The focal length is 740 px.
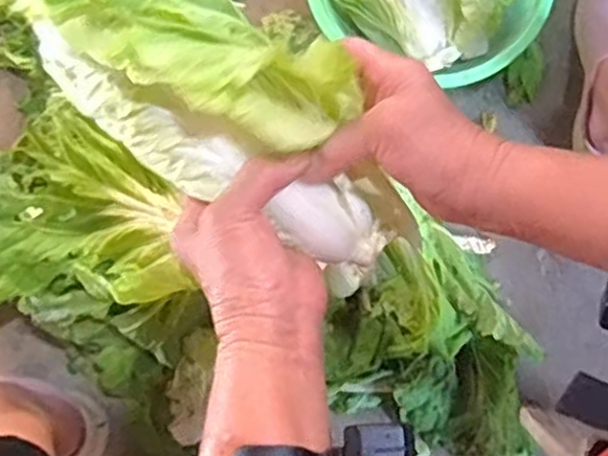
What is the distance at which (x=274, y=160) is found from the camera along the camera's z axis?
1.357ft

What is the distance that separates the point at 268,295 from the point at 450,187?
0.369 ft

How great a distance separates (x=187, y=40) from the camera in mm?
379

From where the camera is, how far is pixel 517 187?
38.5 cm

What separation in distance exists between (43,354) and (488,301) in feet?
1.644

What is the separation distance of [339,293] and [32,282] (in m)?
0.294

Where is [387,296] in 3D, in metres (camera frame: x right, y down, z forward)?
(0.095, 0.072, 0.826)

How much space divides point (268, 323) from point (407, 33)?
0.506 meters

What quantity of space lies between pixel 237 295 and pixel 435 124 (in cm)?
13.9

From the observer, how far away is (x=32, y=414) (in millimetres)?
781

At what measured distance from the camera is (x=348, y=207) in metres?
0.450

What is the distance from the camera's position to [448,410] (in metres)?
0.819

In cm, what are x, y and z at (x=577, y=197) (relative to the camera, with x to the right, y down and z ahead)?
(14.2, -1.6, 37.2)

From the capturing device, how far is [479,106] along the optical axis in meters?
0.888

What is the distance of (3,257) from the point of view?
72.0 cm

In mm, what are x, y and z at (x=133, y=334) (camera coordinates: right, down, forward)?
(-155, 95, 746)

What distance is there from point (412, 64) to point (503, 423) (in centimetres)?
48.8

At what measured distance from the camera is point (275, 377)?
15.44 inches
